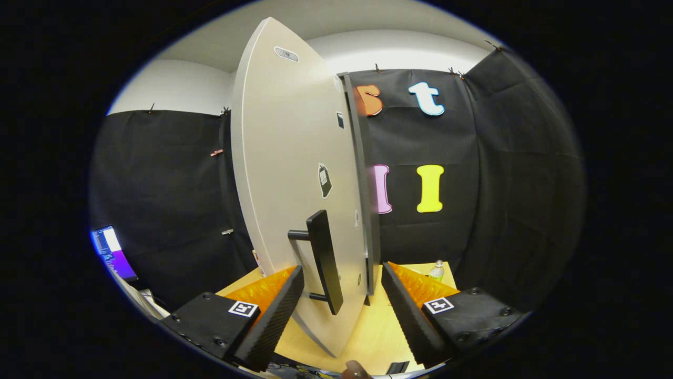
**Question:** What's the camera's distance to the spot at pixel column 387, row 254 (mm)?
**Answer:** ~979 mm

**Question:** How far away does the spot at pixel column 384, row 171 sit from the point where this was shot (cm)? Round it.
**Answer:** ~88 cm

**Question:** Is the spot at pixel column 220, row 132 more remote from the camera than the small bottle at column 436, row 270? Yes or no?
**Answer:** Yes

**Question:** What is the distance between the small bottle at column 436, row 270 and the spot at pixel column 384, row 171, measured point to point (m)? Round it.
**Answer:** ~0.60 m

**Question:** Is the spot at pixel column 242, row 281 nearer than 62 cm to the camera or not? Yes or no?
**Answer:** No

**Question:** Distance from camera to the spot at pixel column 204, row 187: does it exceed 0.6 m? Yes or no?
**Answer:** Yes

